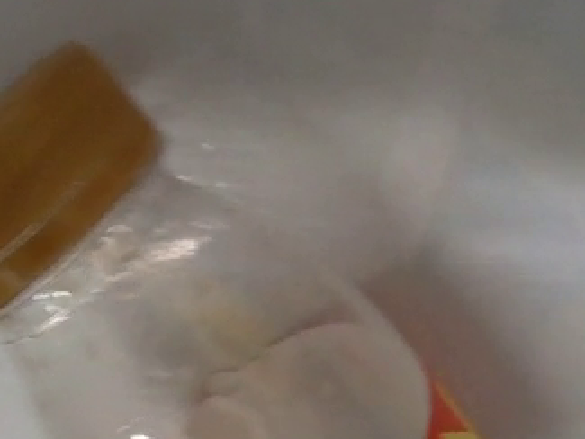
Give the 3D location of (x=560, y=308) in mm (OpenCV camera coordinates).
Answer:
(55, 19, 154)

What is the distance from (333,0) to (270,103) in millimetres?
19

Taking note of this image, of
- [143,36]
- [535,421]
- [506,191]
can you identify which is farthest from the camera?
[535,421]

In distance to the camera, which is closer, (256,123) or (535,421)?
(256,123)

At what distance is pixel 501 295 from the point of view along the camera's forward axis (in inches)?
5.88

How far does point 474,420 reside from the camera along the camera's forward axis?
16.6 centimetres

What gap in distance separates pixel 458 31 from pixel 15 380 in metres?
0.103

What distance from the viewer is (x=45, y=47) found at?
0.351 ft

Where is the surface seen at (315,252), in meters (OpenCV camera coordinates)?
(0.004, 0.006, 0.135)

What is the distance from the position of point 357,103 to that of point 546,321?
0.067 metres

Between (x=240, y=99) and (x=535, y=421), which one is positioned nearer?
(x=240, y=99)

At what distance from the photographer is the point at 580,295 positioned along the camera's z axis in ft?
0.505

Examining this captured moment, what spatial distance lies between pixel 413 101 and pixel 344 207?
0.86 inches

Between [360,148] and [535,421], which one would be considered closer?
[360,148]

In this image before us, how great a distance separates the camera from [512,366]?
0.522ft

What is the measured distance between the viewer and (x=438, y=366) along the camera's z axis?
6.12 inches

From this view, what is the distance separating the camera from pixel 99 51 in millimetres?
109

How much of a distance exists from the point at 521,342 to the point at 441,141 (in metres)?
0.053

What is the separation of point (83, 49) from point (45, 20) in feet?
0.033

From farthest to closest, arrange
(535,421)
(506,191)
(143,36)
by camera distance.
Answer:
(535,421)
(506,191)
(143,36)

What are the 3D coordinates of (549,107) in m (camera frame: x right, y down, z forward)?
(0.045, -0.020, 0.132)

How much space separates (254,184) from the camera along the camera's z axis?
0.126 metres

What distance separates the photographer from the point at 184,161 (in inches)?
4.75
